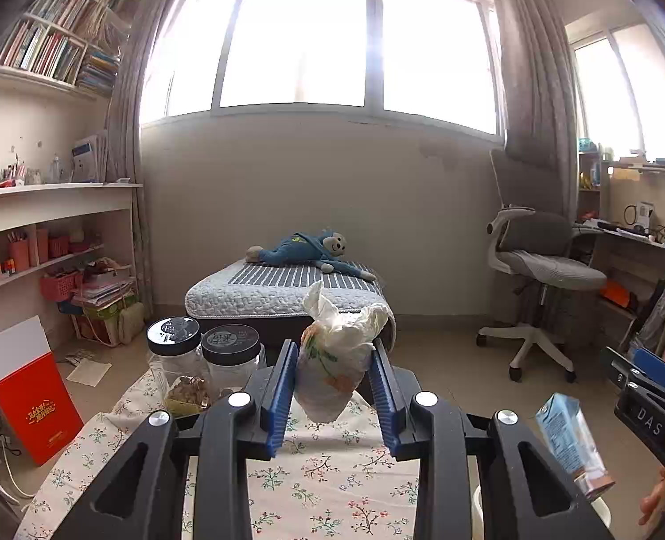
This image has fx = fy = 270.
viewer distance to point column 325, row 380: 0.107 meters
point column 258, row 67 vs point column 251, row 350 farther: point column 258, row 67
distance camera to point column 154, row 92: 1.057 meters
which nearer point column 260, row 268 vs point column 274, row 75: point column 260, row 268
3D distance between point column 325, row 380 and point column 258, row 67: 1.481 meters
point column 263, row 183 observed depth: 1.177 meters
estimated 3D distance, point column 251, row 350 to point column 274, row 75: 1.308 meters
